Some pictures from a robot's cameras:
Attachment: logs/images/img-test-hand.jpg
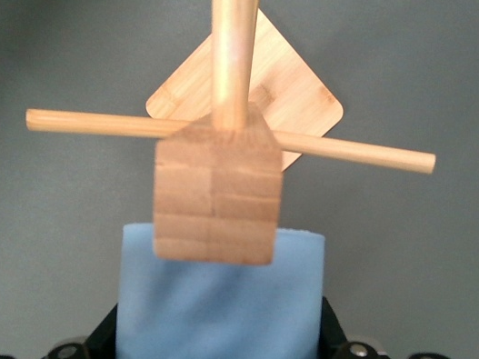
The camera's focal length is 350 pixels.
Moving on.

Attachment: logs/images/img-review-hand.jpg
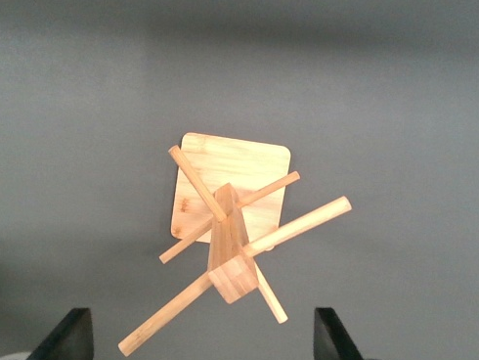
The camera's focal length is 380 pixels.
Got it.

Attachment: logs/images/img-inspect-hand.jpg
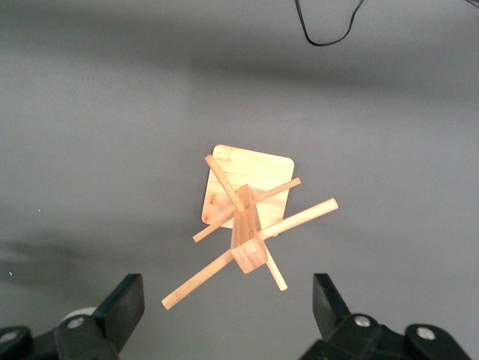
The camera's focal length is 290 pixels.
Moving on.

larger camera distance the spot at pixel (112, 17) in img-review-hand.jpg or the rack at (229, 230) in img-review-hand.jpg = The spot at pixel (112, 17) in img-review-hand.jpg
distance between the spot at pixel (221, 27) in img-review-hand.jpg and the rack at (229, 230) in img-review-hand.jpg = 36.8 cm
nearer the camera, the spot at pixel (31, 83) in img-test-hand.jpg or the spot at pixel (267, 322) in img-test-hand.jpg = The spot at pixel (267, 322) in img-test-hand.jpg
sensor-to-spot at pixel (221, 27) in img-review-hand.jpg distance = 56.0 cm
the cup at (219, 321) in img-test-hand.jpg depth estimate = 10.3 cm
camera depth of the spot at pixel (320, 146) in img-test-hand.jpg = 17.8 cm
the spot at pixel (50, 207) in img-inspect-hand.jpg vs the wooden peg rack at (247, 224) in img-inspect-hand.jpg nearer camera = The wooden peg rack at (247, 224) in img-inspect-hand.jpg
